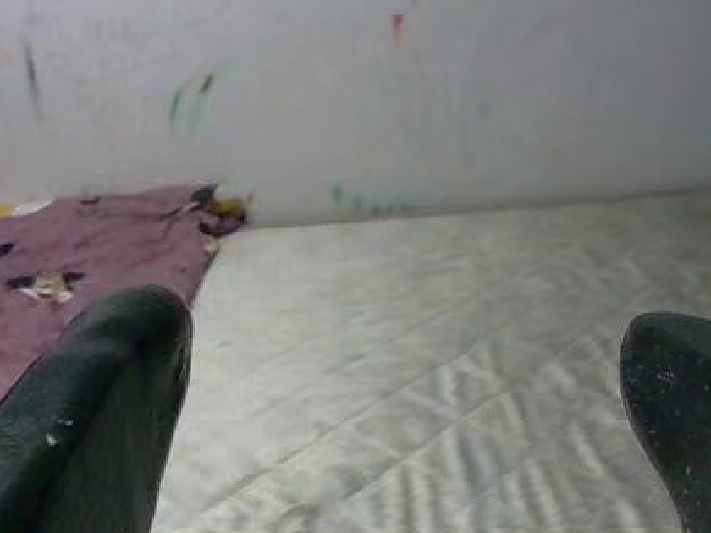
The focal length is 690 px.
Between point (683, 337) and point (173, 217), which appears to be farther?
point (173, 217)

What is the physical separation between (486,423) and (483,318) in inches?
9.95

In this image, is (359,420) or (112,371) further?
(359,420)

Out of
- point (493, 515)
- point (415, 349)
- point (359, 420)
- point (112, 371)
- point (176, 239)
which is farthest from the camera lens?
point (176, 239)

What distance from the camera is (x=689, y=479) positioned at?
0.277ft

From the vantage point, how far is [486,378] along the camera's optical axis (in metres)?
0.840

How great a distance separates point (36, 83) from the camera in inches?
53.82

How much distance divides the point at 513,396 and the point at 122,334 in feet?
2.507

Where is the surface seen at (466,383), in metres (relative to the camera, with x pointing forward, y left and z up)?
(0.836, -0.136, -0.144)

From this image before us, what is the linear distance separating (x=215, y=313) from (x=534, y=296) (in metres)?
0.492

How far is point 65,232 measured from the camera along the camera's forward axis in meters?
1.323

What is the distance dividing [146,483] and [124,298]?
24 mm

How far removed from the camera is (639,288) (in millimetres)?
1029

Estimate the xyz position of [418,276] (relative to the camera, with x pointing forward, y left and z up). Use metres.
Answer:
(1.147, -0.106, -0.017)

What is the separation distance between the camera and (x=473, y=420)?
766mm

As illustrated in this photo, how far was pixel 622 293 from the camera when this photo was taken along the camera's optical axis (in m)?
1.022

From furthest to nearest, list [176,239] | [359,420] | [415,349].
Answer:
[176,239] > [415,349] > [359,420]

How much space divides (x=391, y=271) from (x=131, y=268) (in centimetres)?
46.0

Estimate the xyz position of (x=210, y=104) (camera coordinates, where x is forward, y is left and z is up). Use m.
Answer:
(1.380, 0.289, 0.325)

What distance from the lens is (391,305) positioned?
105.3 centimetres

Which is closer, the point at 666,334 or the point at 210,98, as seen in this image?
the point at 666,334

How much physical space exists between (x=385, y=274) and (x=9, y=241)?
2.394 ft

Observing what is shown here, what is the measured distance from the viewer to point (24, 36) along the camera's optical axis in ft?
4.378
